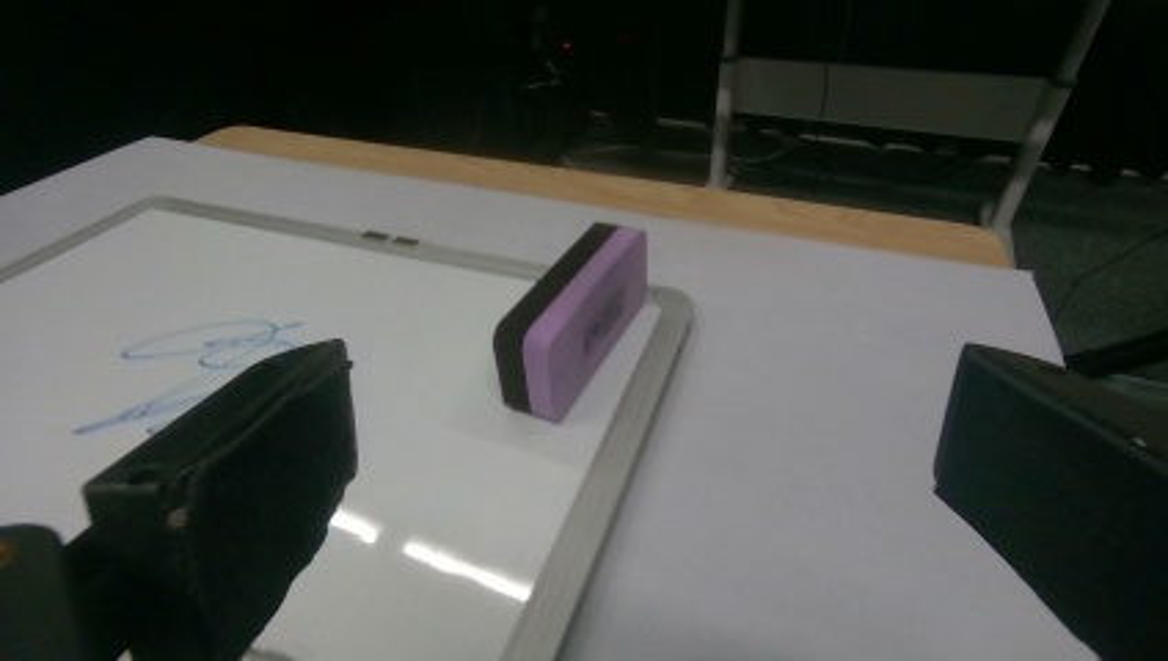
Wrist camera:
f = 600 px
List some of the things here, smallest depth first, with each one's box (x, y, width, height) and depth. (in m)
1. whiteboard: [0, 198, 689, 463]; 0.239 m
2. purple whiteboard eraser: [493, 223, 154, 198]; 0.252 m

